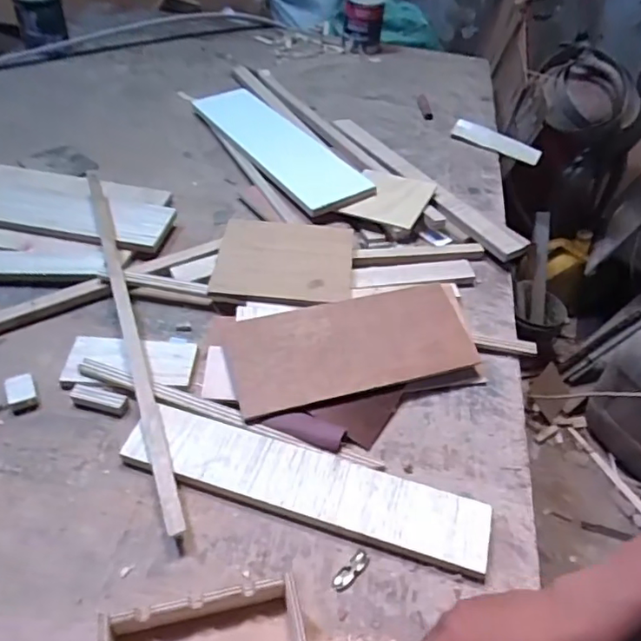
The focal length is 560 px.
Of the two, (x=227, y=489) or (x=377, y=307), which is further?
(x=377, y=307)

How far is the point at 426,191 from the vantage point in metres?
1.00

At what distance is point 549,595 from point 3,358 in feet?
2.24

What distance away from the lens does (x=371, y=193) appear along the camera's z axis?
0.98 meters

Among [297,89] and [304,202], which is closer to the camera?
[304,202]

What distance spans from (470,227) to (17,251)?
73.9 centimetres

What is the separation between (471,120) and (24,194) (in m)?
1.00

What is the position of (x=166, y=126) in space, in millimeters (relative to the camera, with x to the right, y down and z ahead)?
(-338, -426, 1221)

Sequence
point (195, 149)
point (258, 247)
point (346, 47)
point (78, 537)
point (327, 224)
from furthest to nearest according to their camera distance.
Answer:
1. point (346, 47)
2. point (195, 149)
3. point (327, 224)
4. point (258, 247)
5. point (78, 537)

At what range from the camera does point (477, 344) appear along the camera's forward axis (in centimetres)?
77.5

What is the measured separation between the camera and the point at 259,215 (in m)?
0.99

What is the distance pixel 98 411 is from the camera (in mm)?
673

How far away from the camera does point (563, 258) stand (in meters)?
1.80

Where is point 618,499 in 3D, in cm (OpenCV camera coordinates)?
(79.5, 47.8, 148.3)

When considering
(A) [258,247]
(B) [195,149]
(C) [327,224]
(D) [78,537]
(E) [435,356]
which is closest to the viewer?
(D) [78,537]

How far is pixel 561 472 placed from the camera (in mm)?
1546

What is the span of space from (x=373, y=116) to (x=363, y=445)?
951 mm

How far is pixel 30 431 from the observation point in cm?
65.1

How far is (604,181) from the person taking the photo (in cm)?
189.2

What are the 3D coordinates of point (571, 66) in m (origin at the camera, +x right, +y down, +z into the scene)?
(0.741, -0.751, 1.645)

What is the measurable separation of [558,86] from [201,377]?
1442 mm

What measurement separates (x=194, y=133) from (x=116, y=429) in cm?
79.1

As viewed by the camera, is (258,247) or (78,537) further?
(258,247)
